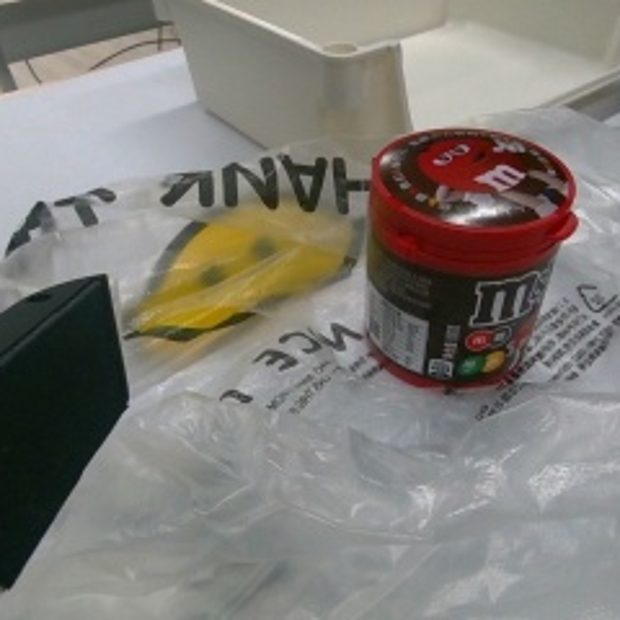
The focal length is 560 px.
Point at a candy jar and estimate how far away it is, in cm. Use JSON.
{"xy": [468, 254], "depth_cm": 16.4}
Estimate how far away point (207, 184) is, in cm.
22.9
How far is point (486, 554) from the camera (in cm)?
15.6
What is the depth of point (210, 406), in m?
0.168
